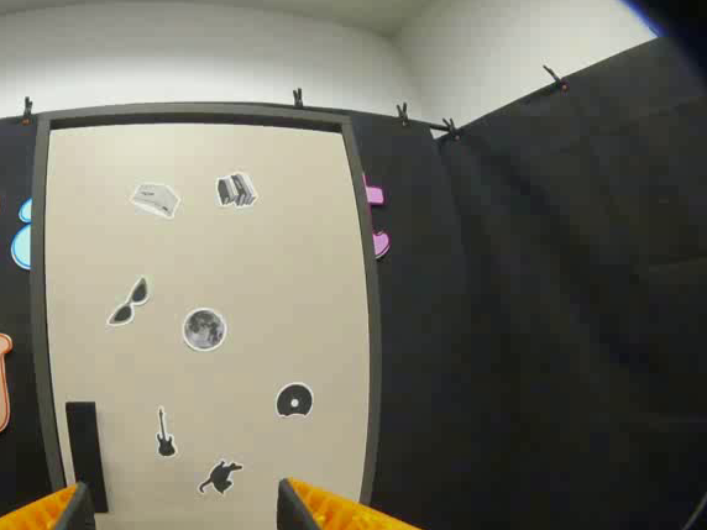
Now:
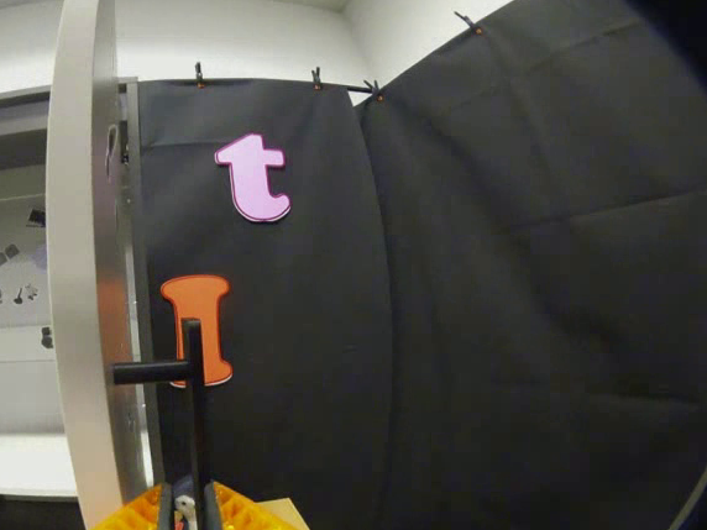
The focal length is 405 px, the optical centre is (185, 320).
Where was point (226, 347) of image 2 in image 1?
hidden
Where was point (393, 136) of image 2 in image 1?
[472, 178]
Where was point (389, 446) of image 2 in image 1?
[457, 461]
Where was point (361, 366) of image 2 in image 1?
[442, 391]
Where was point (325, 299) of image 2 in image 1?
[417, 331]
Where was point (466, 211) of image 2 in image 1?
[538, 256]
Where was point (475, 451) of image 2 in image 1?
[533, 463]
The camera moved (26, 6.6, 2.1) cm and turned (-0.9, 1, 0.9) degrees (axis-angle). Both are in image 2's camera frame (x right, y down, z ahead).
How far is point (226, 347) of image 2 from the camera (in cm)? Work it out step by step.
Match in image 1: hidden, so can't triangulate
Depth ≈ 95.3 cm
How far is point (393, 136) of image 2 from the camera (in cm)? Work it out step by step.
Match in image 1: (472, 178)
Lens distortion: too large to triangulate
Depth ≈ 88.5 cm
